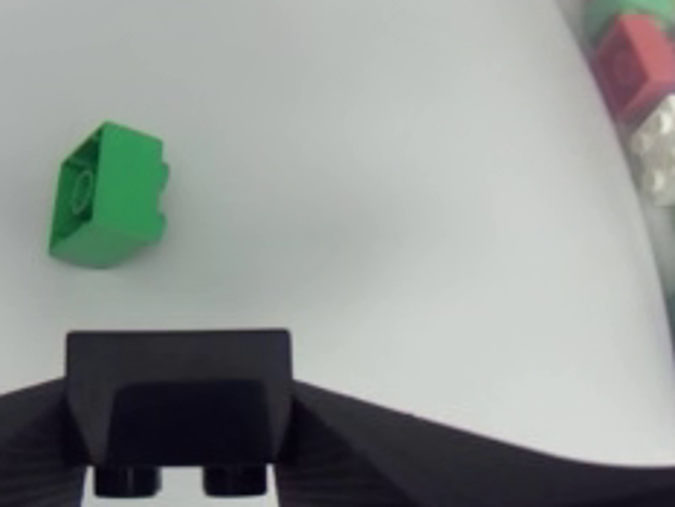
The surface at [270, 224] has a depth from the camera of 20.7 centimeters.
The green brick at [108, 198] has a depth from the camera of 16.4 centimeters.
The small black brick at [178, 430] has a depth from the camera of 9.3 centimeters.
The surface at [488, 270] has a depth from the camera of 21.9 centimeters.
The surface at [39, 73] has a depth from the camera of 21.0 centimeters.
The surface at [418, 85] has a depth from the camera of 24.1 centimeters.
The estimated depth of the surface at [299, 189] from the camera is 21.4 centimeters.
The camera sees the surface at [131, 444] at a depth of 9.1 centimeters.
